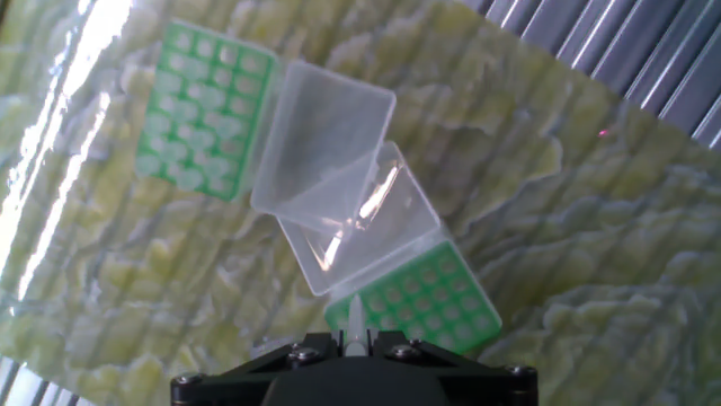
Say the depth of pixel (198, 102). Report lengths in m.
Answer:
approximately 0.398 m
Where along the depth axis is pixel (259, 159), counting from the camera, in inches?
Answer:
approximately 16.4 in
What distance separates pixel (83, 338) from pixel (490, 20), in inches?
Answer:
approximately 22.6 in
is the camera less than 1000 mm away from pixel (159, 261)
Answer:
yes
